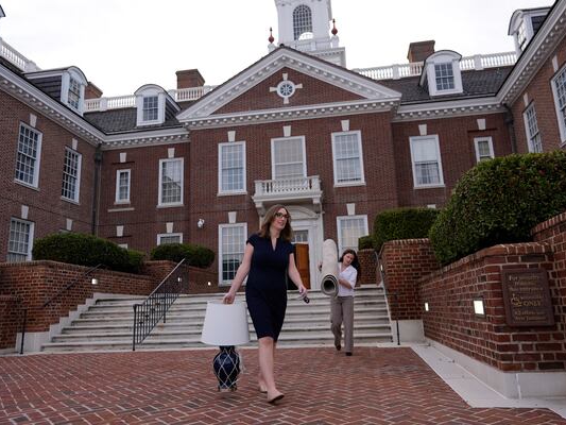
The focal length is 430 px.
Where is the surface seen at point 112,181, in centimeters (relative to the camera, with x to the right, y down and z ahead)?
(-842, -154, 2106)

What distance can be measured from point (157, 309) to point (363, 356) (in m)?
6.21

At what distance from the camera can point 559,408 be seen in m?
3.78

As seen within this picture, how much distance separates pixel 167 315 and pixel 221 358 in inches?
289

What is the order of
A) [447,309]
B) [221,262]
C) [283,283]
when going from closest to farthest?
[283,283]
[447,309]
[221,262]

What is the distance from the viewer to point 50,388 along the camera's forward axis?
5.31m

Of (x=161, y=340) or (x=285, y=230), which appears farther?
(x=161, y=340)

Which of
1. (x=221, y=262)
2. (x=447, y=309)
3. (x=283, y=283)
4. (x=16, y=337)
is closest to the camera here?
(x=283, y=283)

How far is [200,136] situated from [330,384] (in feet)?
53.0

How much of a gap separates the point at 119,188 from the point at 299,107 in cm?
970

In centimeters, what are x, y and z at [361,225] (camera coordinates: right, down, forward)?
(326, 55, 1788)

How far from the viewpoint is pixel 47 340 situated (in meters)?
10.1

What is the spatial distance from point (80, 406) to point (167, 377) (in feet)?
5.25

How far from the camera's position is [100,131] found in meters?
20.8

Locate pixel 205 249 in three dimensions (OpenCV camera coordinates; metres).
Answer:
(-3.11, 1.47, 17.17)

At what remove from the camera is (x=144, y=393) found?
15.8 ft

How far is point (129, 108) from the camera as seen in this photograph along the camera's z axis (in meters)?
23.6

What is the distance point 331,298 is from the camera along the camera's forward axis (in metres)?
7.73

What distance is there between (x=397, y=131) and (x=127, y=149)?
1305 centimetres

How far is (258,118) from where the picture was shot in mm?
19145

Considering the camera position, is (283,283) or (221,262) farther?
(221,262)

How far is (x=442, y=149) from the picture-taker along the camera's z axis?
62.2ft

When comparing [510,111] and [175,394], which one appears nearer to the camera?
[175,394]
